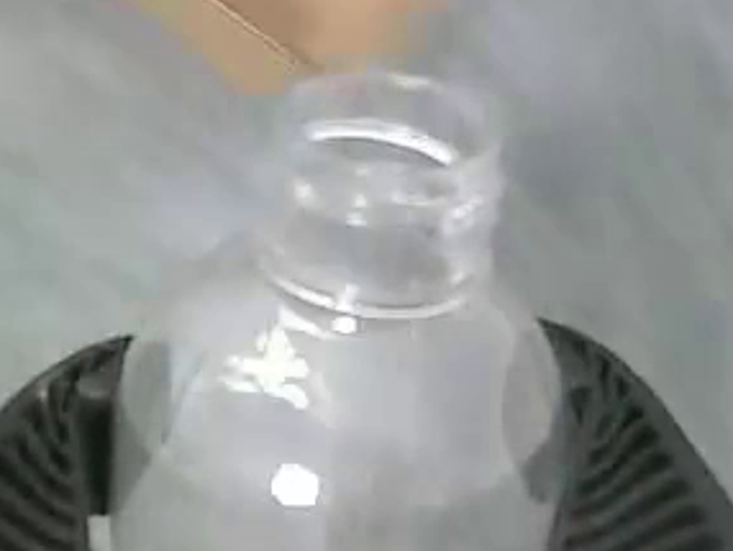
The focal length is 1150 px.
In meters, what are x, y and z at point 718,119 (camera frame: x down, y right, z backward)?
(-0.036, 0.082, -0.265)

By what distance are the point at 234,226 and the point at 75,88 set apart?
0.043 m

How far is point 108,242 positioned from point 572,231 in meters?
0.101

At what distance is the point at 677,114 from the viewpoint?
0.862 ft

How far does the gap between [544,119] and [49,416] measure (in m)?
0.166

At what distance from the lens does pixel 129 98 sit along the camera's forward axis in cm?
23.6

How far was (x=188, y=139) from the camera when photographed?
0.785 feet

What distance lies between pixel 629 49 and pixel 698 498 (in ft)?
0.572

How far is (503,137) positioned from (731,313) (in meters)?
0.069

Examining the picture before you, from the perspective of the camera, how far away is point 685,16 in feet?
0.859

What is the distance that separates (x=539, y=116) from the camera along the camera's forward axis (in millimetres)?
255

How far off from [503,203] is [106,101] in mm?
88

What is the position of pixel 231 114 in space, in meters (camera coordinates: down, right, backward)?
(-0.034, -0.028, -0.241)

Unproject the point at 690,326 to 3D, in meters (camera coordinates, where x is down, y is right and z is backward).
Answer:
(0.012, 0.074, -0.266)

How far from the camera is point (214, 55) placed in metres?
0.237

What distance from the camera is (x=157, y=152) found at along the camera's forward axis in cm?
23.8

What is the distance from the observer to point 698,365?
267 millimetres

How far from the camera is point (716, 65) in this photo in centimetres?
26.4
